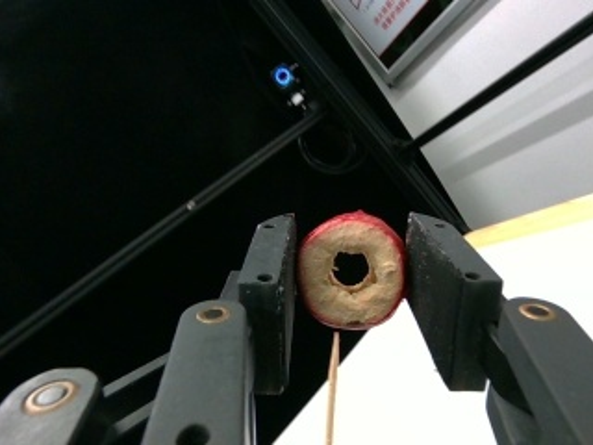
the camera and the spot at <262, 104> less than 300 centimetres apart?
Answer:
yes
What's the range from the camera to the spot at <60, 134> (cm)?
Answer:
120.9 centimetres.
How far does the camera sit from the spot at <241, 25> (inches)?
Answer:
I'd say 58.9 inches.
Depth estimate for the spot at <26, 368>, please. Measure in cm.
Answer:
107.8 centimetres.
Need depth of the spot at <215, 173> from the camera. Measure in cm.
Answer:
About 137.8 centimetres.
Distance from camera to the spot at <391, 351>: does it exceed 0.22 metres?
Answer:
yes
